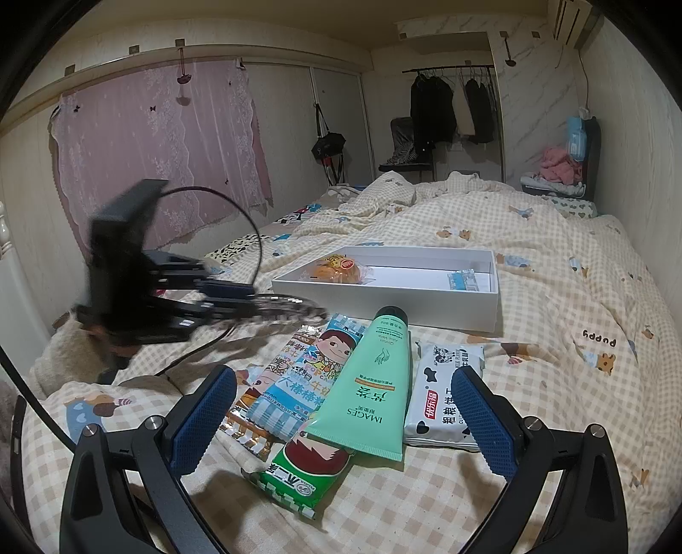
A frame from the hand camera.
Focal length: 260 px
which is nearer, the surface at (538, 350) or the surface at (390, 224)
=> The surface at (538, 350).
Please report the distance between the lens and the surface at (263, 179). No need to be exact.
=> 173 cm.
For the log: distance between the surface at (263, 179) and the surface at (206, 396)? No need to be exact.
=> 193 cm.
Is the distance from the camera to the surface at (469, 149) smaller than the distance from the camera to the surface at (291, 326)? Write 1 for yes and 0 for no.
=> 0
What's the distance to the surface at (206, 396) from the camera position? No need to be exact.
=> 8 cm.
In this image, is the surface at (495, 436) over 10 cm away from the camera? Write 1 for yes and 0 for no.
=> 0
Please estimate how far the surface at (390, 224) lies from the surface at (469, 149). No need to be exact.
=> 227 cm.
